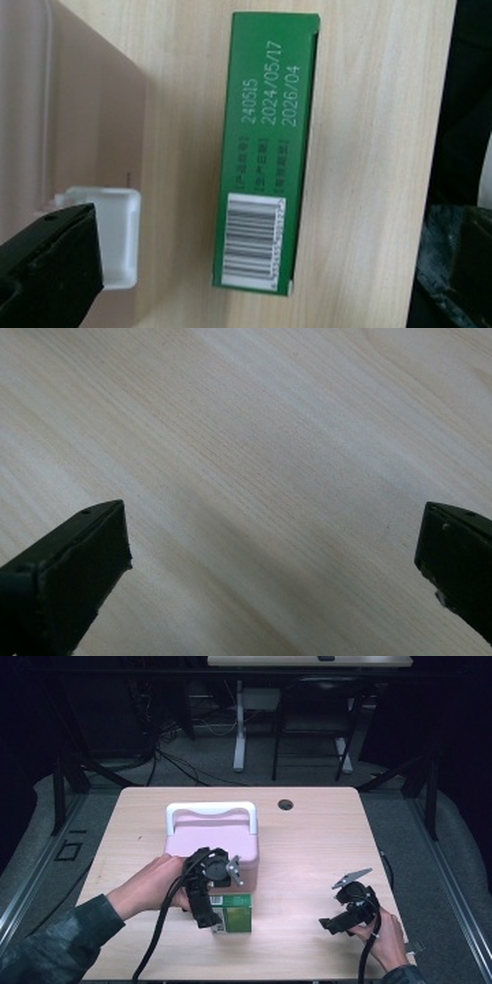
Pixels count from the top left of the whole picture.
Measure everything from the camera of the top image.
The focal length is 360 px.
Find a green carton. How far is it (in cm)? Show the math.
Position in the image: (268, 156)
Opposite edges: (224, 148), (306, 155)
Size in the image = sqrt((306 - 224)**2 + (155 - 148)**2) = 82 px
Actual size ~ 2.7 cm
Depth = focal length * actual size / size in the image = 360 * 2.7 / 82 = 11.9 cm
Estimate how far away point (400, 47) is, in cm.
24.5
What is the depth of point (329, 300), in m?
0.27
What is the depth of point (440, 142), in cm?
31.6
